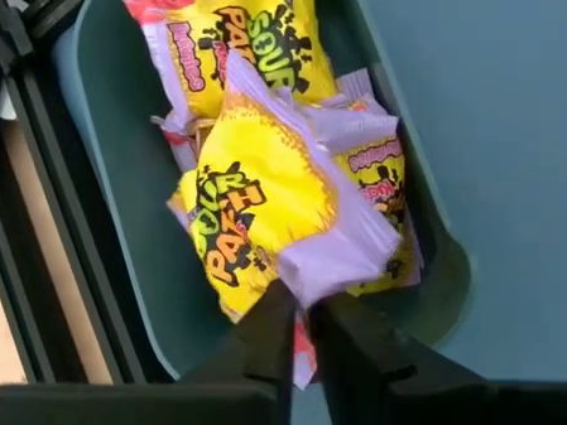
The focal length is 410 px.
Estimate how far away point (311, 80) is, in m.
0.139
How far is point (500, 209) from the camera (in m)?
0.153
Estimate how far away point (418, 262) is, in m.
0.156
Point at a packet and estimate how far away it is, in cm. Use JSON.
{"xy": [193, 29], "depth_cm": 13.4}
